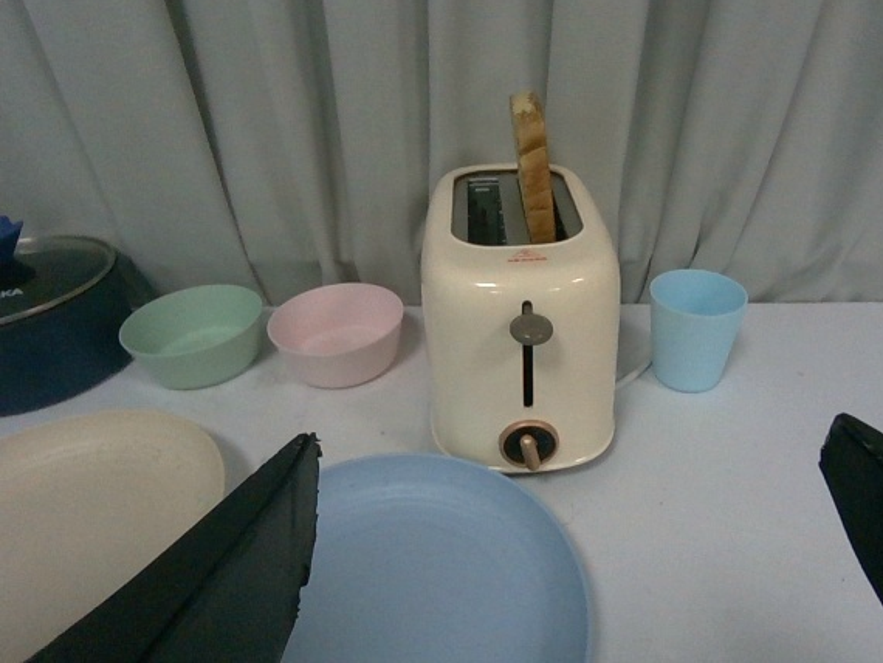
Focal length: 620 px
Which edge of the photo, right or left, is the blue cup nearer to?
right

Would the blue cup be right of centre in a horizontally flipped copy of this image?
no

